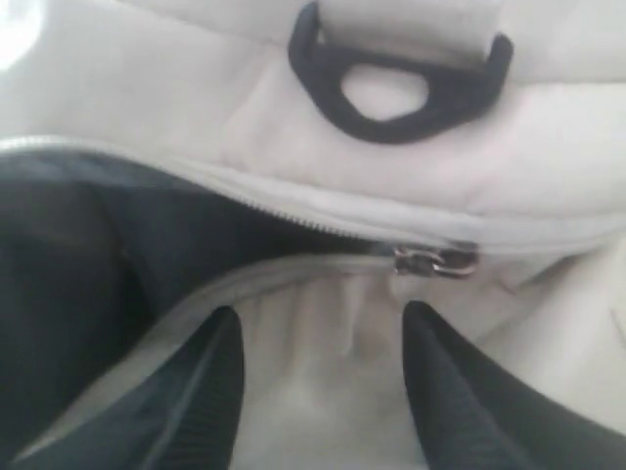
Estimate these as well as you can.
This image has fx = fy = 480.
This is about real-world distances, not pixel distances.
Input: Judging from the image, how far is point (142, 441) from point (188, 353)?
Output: about 2.8 cm
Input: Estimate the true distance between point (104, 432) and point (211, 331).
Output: about 3.5 cm
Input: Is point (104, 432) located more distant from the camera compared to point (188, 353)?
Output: nope
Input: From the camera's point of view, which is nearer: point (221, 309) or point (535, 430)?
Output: point (535, 430)
